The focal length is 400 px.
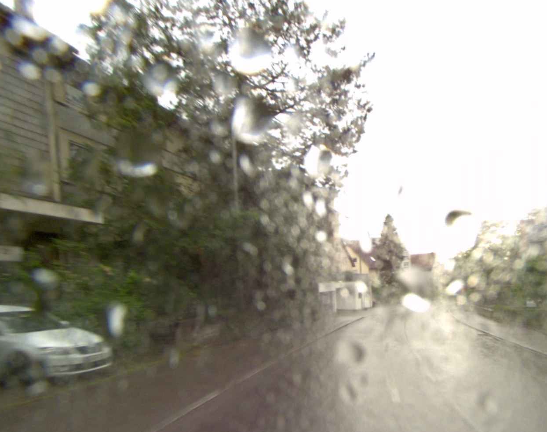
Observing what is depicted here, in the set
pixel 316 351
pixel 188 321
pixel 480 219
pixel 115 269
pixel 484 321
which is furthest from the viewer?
pixel 480 219

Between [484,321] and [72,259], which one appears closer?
[72,259]

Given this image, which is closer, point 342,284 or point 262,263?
point 262,263

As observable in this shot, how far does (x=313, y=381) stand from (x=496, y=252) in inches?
2742

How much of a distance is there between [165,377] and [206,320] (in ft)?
17.7

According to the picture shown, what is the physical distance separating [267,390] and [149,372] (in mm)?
3540

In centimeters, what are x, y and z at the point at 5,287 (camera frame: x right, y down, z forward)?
(-669, 187, 1072)

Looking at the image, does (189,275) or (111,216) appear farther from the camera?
(111,216)

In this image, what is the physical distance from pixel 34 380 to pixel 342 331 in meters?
15.4

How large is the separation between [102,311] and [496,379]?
9864 millimetres

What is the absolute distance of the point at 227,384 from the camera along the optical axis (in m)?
7.86

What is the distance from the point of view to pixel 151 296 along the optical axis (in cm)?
1446

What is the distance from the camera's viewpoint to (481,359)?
9958mm

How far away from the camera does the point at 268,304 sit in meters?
18.8

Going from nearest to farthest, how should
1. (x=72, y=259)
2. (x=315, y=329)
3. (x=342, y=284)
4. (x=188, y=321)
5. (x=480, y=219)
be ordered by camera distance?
1. (x=188, y=321)
2. (x=72, y=259)
3. (x=315, y=329)
4. (x=342, y=284)
5. (x=480, y=219)

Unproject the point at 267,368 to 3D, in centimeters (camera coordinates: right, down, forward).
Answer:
(-15, 383, 965)

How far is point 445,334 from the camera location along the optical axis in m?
17.1

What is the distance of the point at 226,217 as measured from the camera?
15.1m

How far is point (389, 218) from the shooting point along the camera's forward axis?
246 ft

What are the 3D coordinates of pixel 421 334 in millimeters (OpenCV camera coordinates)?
(6919, 5390, 17337)

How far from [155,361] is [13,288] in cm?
394

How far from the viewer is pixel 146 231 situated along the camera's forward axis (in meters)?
14.6

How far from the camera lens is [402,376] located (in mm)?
8193
